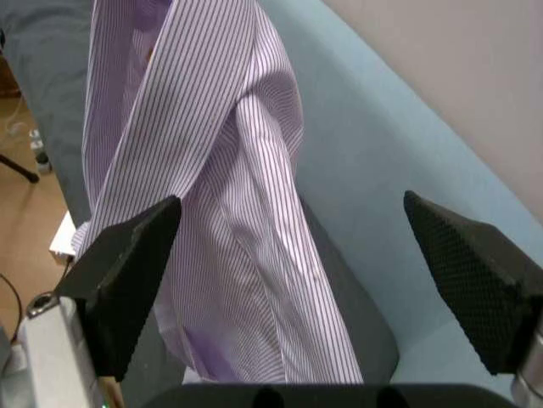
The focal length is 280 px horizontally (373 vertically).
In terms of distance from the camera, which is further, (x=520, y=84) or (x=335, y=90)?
(x=335, y=90)

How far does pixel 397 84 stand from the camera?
25.51 inches

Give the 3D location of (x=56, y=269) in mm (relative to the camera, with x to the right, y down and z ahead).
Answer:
(-924, 211, 1195)

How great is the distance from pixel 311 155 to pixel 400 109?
0.281m

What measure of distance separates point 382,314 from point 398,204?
0.862ft

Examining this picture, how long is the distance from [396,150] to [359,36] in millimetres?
236

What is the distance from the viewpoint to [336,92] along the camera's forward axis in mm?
742

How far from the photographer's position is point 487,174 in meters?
0.573

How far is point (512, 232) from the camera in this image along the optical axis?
1.742 feet

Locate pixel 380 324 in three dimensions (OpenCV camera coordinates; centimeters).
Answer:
(31.5, 25.1, 77.9)

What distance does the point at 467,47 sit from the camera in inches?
21.13

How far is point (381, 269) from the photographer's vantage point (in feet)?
2.469

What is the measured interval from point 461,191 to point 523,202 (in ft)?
0.359

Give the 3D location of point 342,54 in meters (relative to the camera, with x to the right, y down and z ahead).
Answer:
(0.190, -0.291, 0.715)

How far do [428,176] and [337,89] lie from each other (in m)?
0.282

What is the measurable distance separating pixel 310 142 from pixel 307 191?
0.130m

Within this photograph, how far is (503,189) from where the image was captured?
1.842 ft

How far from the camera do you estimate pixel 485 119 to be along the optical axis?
552mm

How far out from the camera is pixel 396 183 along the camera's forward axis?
66.3 cm
